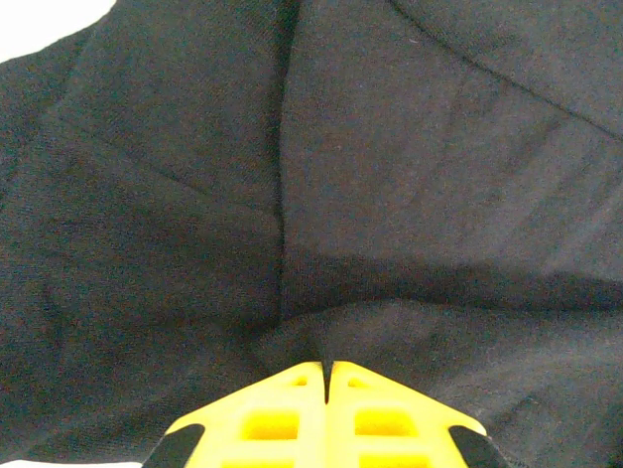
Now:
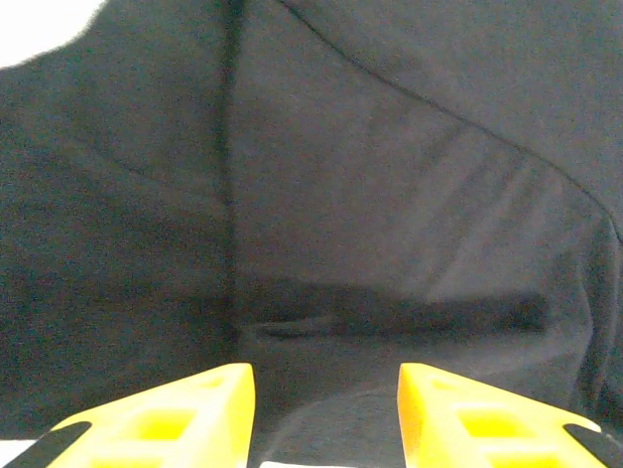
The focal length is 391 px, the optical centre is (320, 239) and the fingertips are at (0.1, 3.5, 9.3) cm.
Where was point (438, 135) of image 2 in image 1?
[532, 128]
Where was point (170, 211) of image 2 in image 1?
[213, 222]
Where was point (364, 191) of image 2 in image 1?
[436, 198]
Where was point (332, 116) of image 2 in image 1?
[405, 107]
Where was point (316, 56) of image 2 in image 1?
[390, 34]
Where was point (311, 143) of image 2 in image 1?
[377, 139]
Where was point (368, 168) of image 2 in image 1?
[443, 170]
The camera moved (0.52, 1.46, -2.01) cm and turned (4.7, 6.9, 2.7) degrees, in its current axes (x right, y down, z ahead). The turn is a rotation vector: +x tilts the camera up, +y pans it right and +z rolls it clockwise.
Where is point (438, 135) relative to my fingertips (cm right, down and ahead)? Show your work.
Match in image 1: (532, 128)
Lens distortion: small
Without the rotation = (532, 128) rotated by (-4.7, -6.9, -2.7) degrees = (467, 159)
Shift in x = 467 − 438 = 29 px
Pixels from centre = 467 − 320 = 147 px
Depth = (focal length × move right − pixels from centre × move ahead) ÷ shift = (391 × 0.52 − 147 × (-2.01)) ÷ 29 = (203.32 − (-295.47)) ÷ 29 = 498.79 ÷ 29 = 17.2 cm
Right of the camera = (x − centre x) × depth ÷ focal length = (438 − 320) × 17.2 ÷ 391 = 5.2 cm
Down from the camera = (y − centre y) × depth ÷ focal length = (135 − 239) × 17.2 ÷ 391 = -4.6 cm
Offset = (right, down, depth) − fingertips = (5.2, -4.6, 17.2) − (0.1, 3.5, 9.3) = (5.1, -8.1, 7.9) cm
Between the fingers? no
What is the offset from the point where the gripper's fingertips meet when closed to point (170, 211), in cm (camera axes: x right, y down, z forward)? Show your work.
Match in image 1: (213, 222)
Lens distortion: small
Without the rotation = (213, 222) rotated by (-4.7, -6.9, -2.7) degrees = (160, 260)
Shift in y = 260 − 211 = 49 px
Pixels from centre = 260 − 239 = 21 px
Depth = (focal length × move down − pixels from centre × move ahead) ÷ shift = (391 × 1.46 − 21 × (-2.01)) ÷ 49 = (570.86 − (-42.21)) ÷ 49 = 613.07 ÷ 49 = 12.5 cm
Right of the camera = (x − centre x) × depth ÷ focal length = (170 − 320) × 12.5 ÷ 391 = -4.8 cm
Down from the camera = (y − centre y) × depth ÷ focal length = (211 − 239) × 12.5 ÷ 391 = -0.9 cm
Offset = (right, down, depth) − fingertips = (-4.8, -0.9, 12.5) − (0.1, 3.5, 9.3) = (-4.9, -4.4, 3.2) cm
Between the fingers? no
